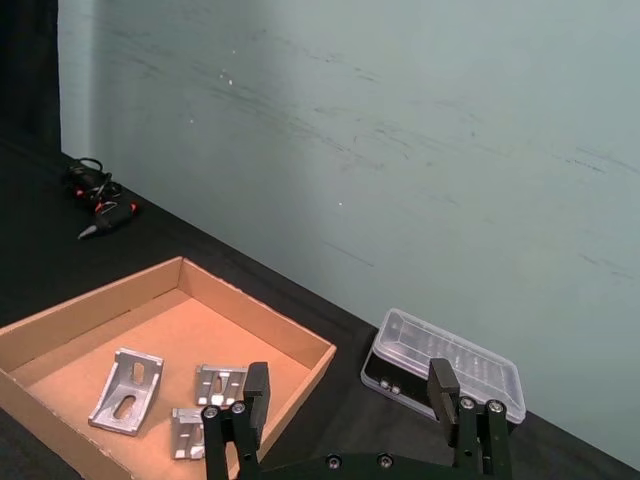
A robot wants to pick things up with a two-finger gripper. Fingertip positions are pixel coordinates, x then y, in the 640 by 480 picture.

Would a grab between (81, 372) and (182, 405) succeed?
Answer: Yes

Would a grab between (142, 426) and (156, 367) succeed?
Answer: Yes

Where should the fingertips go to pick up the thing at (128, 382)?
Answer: [[96, 386], [163, 399]]

